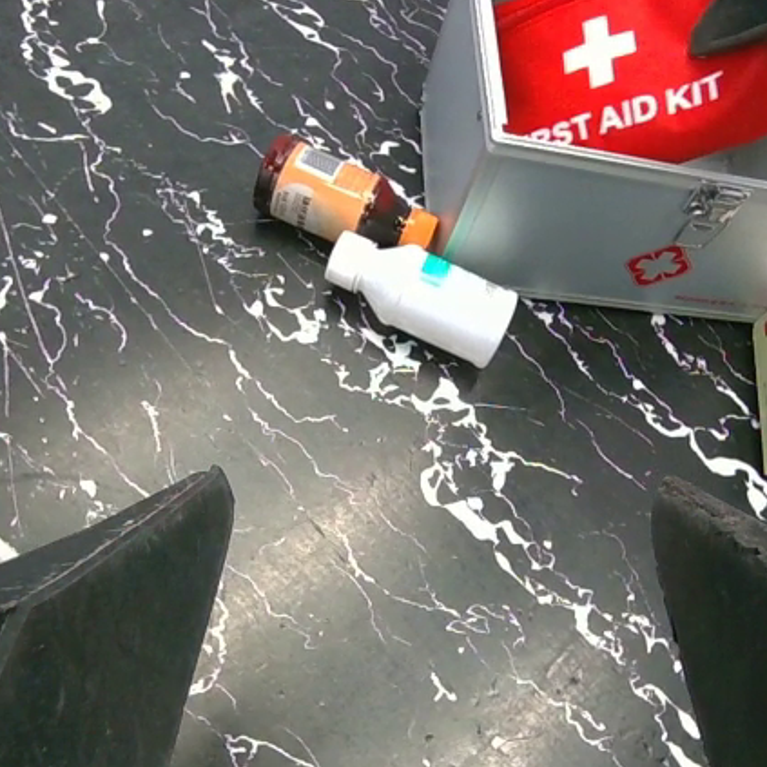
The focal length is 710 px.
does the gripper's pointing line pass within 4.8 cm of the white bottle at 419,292 No
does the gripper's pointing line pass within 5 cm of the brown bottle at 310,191 No
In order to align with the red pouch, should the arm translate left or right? right
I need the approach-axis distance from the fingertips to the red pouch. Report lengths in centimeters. 27.8
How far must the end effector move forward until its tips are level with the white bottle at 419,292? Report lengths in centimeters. 19.8
